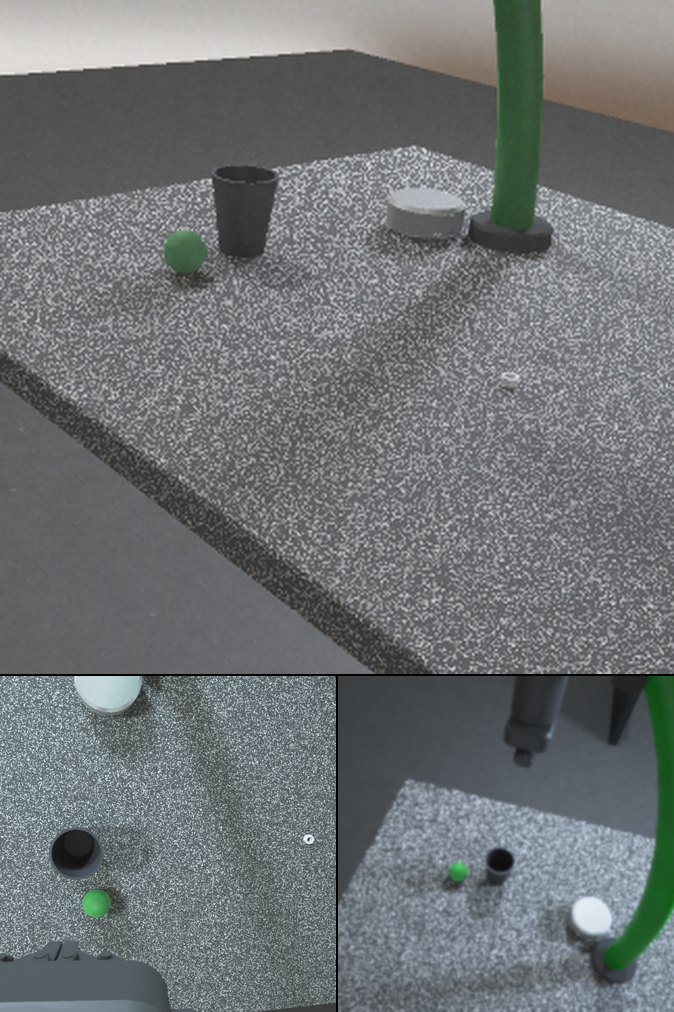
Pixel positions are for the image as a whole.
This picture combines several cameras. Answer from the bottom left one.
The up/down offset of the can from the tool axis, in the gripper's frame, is 18.5 cm up.
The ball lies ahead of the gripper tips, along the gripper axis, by 32.1 cm.
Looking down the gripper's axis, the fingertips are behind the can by 32.7 cm.
